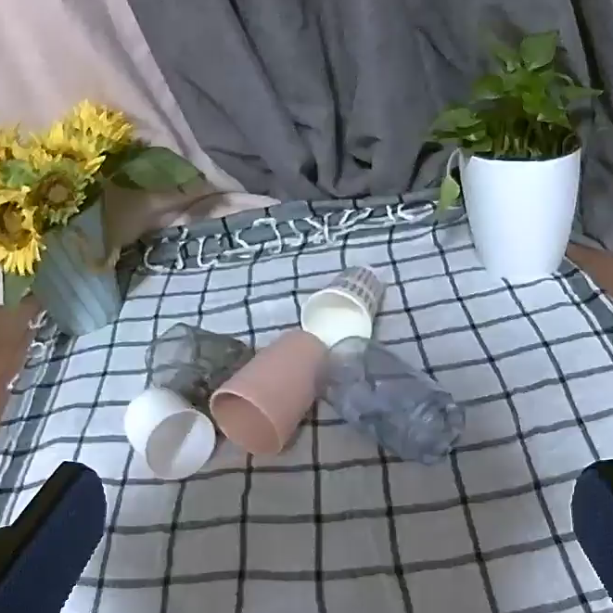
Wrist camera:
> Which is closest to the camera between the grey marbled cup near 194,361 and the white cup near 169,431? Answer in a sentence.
The white cup sits closer.
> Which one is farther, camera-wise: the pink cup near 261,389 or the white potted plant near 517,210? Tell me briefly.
The white potted plant.
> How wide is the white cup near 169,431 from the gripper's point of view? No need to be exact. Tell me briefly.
About 3 in, judging by the image.
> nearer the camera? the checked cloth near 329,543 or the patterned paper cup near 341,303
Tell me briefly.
The checked cloth.
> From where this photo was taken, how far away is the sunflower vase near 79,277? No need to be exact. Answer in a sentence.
Its depth is about 25 in.
